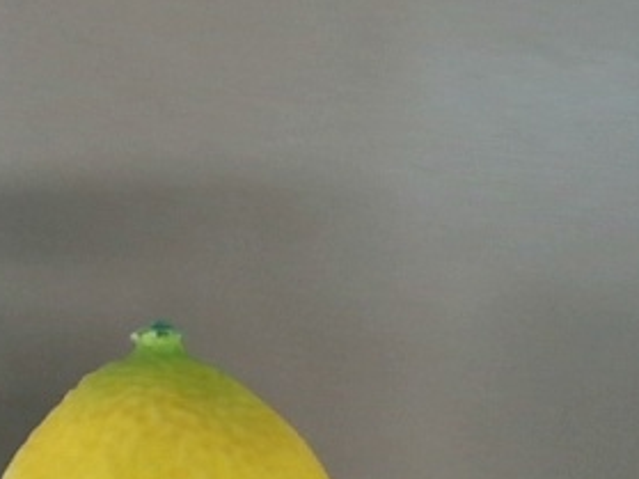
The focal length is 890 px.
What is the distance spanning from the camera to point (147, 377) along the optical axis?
144mm

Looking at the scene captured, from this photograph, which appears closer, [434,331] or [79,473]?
[79,473]

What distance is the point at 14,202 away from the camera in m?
0.308

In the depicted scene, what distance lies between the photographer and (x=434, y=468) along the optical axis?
1.043 feet

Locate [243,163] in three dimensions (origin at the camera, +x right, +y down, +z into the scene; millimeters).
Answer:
(-27, -26, 308)

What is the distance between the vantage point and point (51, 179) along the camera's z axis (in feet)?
1.009

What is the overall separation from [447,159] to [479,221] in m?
0.024

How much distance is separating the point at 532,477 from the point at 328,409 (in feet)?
0.247

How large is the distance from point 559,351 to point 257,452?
0.201 m

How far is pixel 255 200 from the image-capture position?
0.309 meters

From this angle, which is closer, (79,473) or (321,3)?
(79,473)

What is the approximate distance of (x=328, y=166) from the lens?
0.308m

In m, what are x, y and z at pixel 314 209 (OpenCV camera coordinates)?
(-0.002, -0.010, 0.310)

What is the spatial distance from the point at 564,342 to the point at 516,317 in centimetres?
1.9

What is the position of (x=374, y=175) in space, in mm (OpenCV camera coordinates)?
(18, -22, 309)

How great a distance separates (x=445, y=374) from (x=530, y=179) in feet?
0.240

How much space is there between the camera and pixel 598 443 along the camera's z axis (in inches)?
12.52

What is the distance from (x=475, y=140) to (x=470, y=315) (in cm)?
6.0

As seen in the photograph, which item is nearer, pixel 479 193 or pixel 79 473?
pixel 79 473

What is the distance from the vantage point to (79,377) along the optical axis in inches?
12.35

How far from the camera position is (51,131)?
1.004 feet
